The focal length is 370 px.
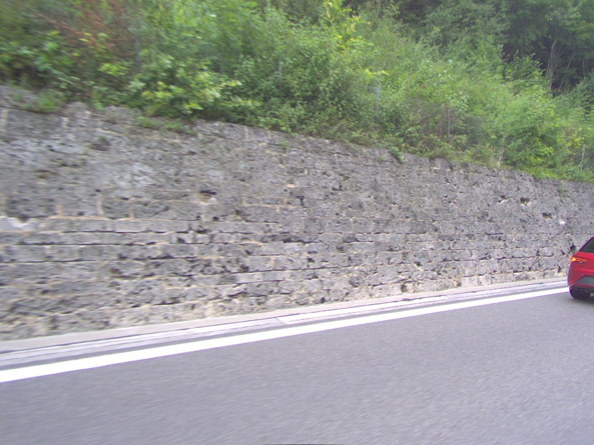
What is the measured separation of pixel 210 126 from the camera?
631cm

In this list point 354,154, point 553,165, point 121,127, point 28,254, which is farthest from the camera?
point 553,165

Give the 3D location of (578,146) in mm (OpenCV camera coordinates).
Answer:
(11146, -2886, 14245)

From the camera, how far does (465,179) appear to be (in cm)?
968

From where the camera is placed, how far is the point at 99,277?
496cm

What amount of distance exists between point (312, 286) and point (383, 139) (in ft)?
14.0

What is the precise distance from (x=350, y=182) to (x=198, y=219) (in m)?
3.30

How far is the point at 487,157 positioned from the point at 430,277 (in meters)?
4.83

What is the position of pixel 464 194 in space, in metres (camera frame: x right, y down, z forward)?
(4.41, -0.70, 9.51)

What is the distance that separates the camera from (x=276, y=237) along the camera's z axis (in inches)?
254

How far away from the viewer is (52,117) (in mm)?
5151

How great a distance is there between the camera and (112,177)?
5337mm

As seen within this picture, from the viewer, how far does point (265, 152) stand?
22.1 ft

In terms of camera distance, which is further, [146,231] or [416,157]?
[416,157]

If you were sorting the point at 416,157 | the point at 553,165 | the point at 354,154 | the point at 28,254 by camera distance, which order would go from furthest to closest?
the point at 553,165
the point at 416,157
the point at 354,154
the point at 28,254

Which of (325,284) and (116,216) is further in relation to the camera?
(325,284)

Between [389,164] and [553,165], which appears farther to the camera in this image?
[553,165]

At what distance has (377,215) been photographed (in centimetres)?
770

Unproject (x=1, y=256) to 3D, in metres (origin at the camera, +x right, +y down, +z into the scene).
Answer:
(-3.57, 0.40, 4.50)

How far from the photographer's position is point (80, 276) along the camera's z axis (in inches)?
192

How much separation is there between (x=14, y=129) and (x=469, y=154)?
10.9 m

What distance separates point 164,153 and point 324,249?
319cm

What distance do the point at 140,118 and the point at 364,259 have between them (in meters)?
4.67
